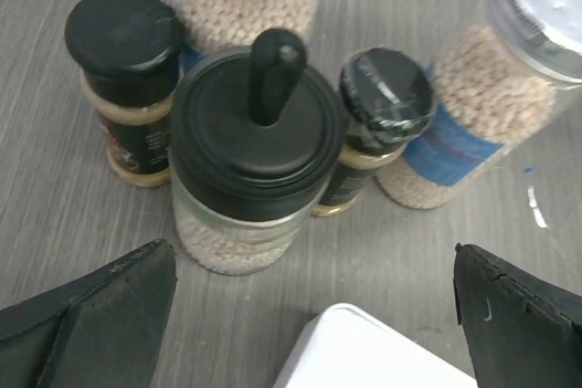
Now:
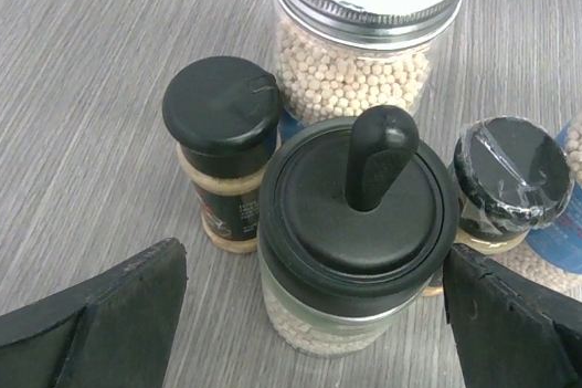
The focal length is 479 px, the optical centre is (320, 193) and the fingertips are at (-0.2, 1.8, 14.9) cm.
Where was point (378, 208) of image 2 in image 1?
[277, 122]
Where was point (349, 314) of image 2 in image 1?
[256, 218]
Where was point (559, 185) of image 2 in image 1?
[424, 102]
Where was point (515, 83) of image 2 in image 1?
[397, 28]
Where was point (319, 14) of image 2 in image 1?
out of view
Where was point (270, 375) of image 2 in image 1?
[185, 294]
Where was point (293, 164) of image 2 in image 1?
[199, 87]
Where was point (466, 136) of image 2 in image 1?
[349, 63]
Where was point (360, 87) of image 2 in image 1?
[255, 20]
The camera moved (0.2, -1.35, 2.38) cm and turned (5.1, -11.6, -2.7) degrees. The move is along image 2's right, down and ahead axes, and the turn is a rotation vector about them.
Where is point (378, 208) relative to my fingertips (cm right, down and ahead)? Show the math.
In image 1: (277, 122)
Lens distortion: small
With the camera's turn undone = (277, 122) rotated by (-5.1, 11.6, 2.7) degrees = (377, 165)
Parallax in y = 165 - 208 = -43 px
Pixels from centre = 165 - 193 = -28 px
Depth = (focal length * move down - pixels from centre * move ahead) / parallax = (479 * (-1.35) - (-28) * 2.38) / (-43) = (-646.65 - (-66.64)) / (-43) = -580.01 / (-43) = 13.5 cm
Right of the camera = (x - centre x) * depth / focal length = (378 - 320) * 13.5 / 479 = 1.6 cm
Down from the camera = (y - centre y) * depth / focal length = (208 - 193) * 13.5 / 479 = 0.4 cm
Offset = (right, down, depth) - fingertips = (1.6, 0.4, 13.5) - (-0.2, 1.8, 14.9) = (1.8, -1.4, -1.4) cm
Between the fingers? no
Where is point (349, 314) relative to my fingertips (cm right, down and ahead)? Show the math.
In image 1: (256, 218)
Lens distortion: small
With the camera's turn undone = (256, 218) rotated by (-5.1, 11.6, 2.7) degrees = (351, 260)
Parallax in y = 260 - 314 = -54 px
Pixels from centre = 260 - 193 = 67 px
Depth = (focal length * move down - pixels from centre * move ahead) / parallax = (479 * (-1.35) - 67 * 2.38) / (-54) = (-646.65 - 159.46) / (-54) = -806.11 / (-54) = 14.9 cm
Right of the camera = (x - centre x) * depth / focal length = (349 - 320) * 14.9 / 479 = 0.9 cm
Down from the camera = (y - centre y) * depth / focal length = (314 - 193) * 14.9 / 479 = 3.8 cm
Offset = (right, down, depth) - fingertips = (0.9, 3.8, 14.9) - (-0.2, 1.8, 14.9) = (1.1, 2.0, 0.0) cm
Between the fingers? maybe
